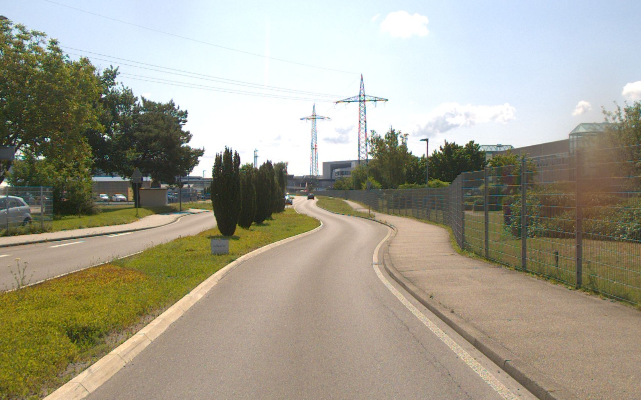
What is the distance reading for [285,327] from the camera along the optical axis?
25.8 feet

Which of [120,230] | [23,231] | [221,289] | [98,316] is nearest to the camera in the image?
[98,316]

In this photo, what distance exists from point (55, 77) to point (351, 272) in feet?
91.5

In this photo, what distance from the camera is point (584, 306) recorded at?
320 inches

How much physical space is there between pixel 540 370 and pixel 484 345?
4.49 feet

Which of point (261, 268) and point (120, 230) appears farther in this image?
point (120, 230)

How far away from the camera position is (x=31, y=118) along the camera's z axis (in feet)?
126

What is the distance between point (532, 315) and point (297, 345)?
2.99 metres

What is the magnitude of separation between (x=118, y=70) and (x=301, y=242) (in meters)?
42.4

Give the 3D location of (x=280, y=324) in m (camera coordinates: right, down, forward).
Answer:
(-0.50, 1.48, 8.01)

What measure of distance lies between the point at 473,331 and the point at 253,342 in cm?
245

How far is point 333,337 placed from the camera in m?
7.34

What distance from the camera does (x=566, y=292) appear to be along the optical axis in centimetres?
956

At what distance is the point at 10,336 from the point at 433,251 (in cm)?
1278

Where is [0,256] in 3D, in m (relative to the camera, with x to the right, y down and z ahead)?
(-8.99, 1.53, 18.09)

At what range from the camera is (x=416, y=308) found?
9.18m

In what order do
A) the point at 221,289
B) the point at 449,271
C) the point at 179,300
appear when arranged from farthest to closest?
the point at 449,271
the point at 221,289
the point at 179,300

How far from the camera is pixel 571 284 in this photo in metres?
10.4

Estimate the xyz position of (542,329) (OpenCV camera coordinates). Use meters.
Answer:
(2.41, 1.34, 7.04)

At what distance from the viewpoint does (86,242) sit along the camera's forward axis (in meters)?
23.6

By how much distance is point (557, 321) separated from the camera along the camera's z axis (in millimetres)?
7395

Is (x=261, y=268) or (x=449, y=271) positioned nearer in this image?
(x=449, y=271)

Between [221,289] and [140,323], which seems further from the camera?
[221,289]
